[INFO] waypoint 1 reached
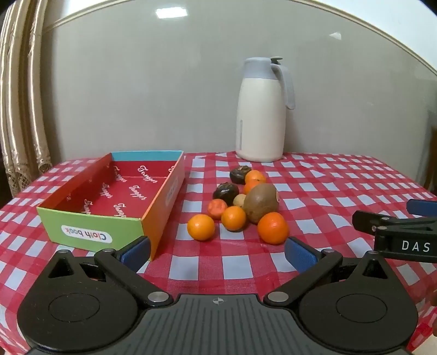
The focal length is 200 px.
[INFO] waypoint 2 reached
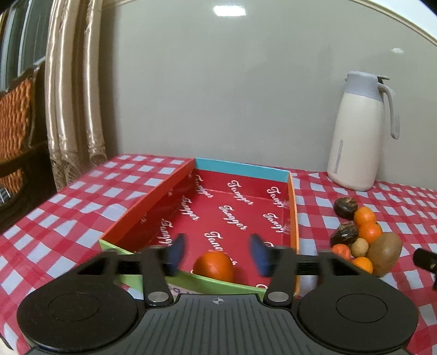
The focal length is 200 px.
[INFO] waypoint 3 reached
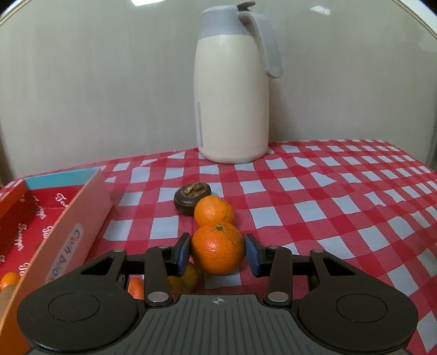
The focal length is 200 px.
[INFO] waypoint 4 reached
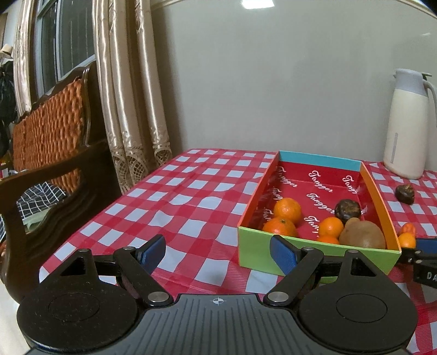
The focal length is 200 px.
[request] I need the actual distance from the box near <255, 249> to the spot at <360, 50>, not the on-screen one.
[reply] roughly 578 mm
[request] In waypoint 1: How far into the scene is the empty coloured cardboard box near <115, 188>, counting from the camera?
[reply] roughly 359 mm
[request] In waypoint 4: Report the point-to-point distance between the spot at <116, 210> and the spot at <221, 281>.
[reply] roughly 240 mm
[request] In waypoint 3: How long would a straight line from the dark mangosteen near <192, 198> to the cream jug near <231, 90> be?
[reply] roughly 170 mm
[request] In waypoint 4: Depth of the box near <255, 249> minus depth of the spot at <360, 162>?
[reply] roughly -115 mm
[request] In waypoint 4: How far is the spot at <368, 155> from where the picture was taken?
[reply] roughly 478 mm
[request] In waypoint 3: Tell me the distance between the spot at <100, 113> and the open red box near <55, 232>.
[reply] roughly 357 mm
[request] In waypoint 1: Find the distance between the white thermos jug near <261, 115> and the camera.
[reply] roughly 451 mm
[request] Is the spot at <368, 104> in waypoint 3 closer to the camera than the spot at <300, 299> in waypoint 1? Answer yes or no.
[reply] no
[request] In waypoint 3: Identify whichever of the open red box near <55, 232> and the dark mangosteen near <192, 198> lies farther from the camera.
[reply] the dark mangosteen
